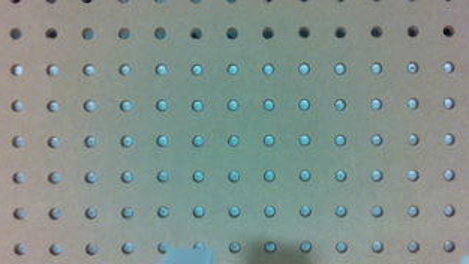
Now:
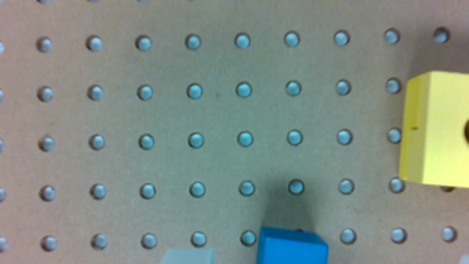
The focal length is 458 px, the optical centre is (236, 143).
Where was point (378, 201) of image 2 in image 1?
out of view
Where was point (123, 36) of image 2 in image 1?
[42, 245]
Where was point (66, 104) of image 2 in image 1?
out of view
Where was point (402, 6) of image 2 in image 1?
[242, 226]
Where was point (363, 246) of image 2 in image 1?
out of view
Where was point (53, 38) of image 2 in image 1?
out of view
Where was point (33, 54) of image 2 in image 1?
out of view
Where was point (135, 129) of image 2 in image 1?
out of view
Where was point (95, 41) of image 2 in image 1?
[21, 247]
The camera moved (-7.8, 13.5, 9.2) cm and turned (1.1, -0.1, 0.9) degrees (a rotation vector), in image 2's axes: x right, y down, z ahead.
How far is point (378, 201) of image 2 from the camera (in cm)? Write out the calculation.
Match in image 1: out of view, so can't triangulate
Estimated depth ≈ 23.3 cm
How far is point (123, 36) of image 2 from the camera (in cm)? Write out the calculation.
Match in image 1: (42, 245)
Lens distortion: small
Without the rotation = (42, 245) rotated by (-1.1, 0.1, -0.9) degrees = (44, 257)
Parallax in y = 257 - 36 = 221 px
Pixels from centre = 257 - 143 = 114 px
Depth = (focal length · move down - pixels from centre · move ahead) / parallax = (458 · 13.5 - 114 · 9.2) / 221 = (6183 - 1048.8) / 221 = 5134.2 / 221 = 23.2 cm
